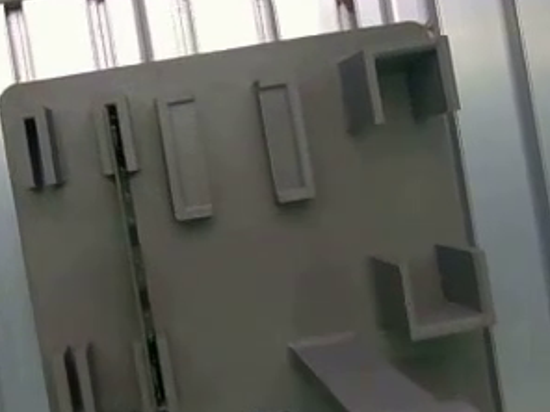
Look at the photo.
how far away is the spot at <97, 60> from the grey slotted tray @ <316, 323>
Use inches. Number only.
6.4
Tell me the distance from the camera to the spot at <435, 362>. Use inches. Number only.
14.5
distance camera the grey slotted tray @ <316, 323>
Use inches. Number only.
14.0
What's the depth of the spot at <54, 296> in this frame, in inches? Number only.
13.2
From the camera, how far is the spot at <82, 192>, in inches? Number only.
13.2
What distance is the spot at <97, 60> from the camera at, in inches? Number only.
13.5
Estimate the real-world distance between the spot at <435, 362> and the spot at <54, 296>. Use inches. Number only.
7.2
Give the 3D distance separating the spot at <82, 192> and the spot at <422, 329>. Use inches. Number only.
6.4
